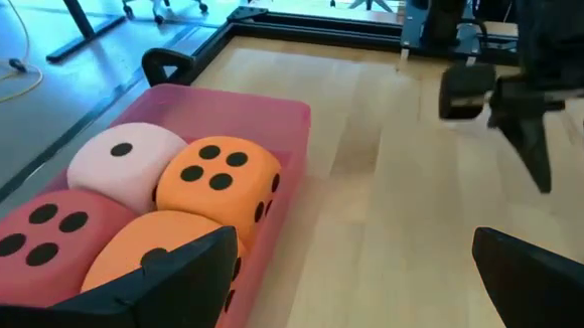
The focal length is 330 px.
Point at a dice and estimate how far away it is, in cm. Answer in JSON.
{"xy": [220, 181], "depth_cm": 24.7}
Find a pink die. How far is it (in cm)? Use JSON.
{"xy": [119, 164], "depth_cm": 25.2}
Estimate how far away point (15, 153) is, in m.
1.407
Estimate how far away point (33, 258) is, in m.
0.195
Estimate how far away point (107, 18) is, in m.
2.320
